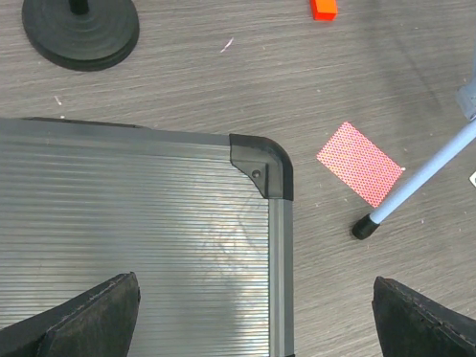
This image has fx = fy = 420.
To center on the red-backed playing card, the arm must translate right.
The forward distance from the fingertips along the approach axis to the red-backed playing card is 274 mm.
